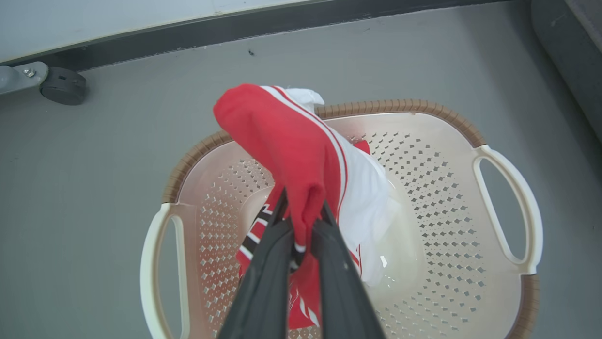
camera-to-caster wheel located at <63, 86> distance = 0.349 m.
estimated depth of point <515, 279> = 0.195 m.
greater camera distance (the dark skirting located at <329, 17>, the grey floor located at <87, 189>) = The dark skirting.
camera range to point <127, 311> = 0.303 m.
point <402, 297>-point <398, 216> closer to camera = Point <402, 297>.
